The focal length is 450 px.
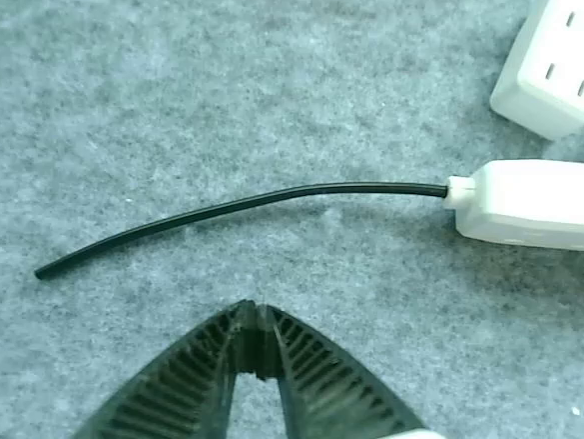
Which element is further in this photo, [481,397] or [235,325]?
[481,397]

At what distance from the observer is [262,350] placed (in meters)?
0.11

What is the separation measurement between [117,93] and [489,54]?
0.443 feet

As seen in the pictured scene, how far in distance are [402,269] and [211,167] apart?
2.86 inches

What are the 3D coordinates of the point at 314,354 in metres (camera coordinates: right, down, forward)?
(0.005, 0.031, 0.102)

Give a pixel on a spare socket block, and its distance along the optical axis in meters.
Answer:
(550, 69), 0.147 meters

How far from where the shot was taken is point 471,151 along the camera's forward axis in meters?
0.16

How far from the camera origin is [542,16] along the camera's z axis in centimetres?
15.3

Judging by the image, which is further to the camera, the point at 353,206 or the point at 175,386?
the point at 353,206

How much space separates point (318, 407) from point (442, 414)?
76mm

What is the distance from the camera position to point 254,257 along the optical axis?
0.15 meters

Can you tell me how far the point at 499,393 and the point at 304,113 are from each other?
4.43 inches

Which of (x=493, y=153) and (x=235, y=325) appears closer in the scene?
(x=235, y=325)

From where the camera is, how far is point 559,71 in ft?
0.48

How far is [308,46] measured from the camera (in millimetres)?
163

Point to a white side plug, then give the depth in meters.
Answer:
(521, 203), 0.130 meters

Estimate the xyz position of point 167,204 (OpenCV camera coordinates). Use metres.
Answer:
(-0.041, -0.005, 0.148)

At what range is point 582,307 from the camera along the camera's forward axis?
152 mm

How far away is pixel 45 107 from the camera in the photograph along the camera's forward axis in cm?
15.1
